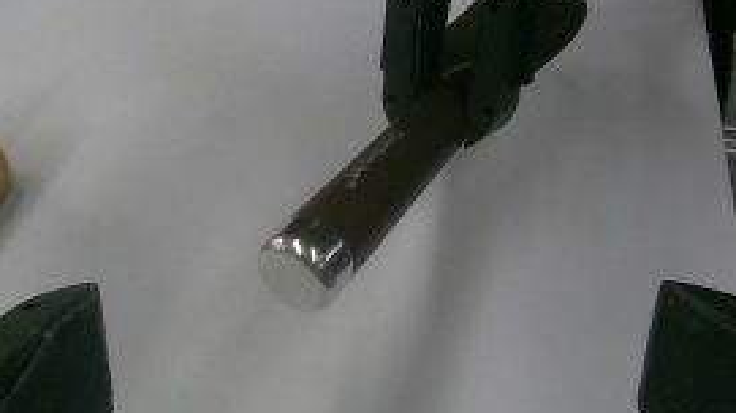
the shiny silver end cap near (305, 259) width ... 1.8 centimeters.
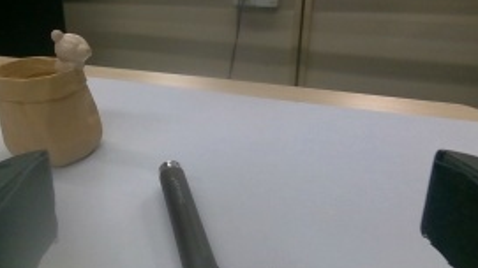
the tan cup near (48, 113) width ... 7.5 centimeters.
